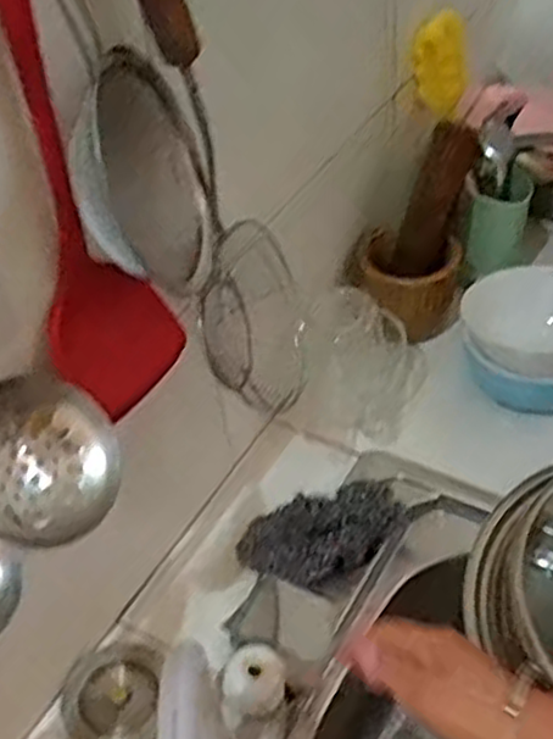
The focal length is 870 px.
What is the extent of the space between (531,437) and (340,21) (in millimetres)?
444

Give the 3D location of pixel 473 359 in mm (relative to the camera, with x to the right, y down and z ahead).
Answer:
(173, -8, 765)

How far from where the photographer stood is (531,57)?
1049mm

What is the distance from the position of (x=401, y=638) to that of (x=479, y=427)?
0.320m

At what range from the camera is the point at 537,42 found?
1.030m

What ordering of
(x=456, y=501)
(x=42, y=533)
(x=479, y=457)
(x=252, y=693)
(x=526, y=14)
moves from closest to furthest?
(x=42, y=533)
(x=252, y=693)
(x=456, y=501)
(x=479, y=457)
(x=526, y=14)

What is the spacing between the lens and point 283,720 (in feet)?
1.986

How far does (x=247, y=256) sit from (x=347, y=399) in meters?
0.178

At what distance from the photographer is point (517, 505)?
694mm

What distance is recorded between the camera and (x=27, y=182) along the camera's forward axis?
480 millimetres

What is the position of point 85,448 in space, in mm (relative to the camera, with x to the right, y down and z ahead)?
(-112, 47, 512)

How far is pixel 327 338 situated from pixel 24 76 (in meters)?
0.376

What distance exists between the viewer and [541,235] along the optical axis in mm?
997

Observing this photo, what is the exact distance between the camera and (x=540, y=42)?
1027 mm

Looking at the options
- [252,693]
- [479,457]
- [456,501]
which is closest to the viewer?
[252,693]

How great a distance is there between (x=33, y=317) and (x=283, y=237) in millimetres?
607

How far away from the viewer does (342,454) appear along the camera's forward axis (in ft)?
2.578

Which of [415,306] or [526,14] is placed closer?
[415,306]

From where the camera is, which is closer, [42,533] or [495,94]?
[42,533]

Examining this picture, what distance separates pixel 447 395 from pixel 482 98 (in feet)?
1.442

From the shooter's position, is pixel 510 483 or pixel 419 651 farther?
pixel 510 483

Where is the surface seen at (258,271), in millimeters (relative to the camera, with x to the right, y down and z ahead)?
(-13, -73, 662)

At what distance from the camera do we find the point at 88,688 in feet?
2.064
